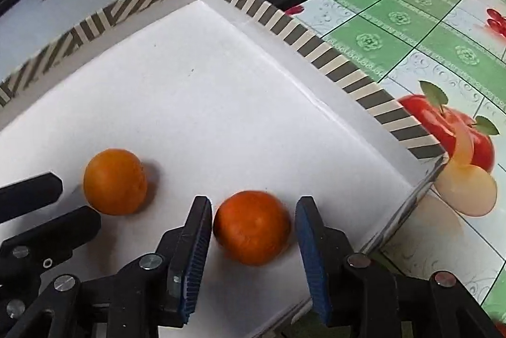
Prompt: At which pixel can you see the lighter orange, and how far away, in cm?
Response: 115,182, 12.6 cm

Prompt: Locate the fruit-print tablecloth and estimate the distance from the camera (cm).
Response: 460,42, 19.5 cm

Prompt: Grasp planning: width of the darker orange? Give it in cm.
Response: It measures about 3.1 cm.

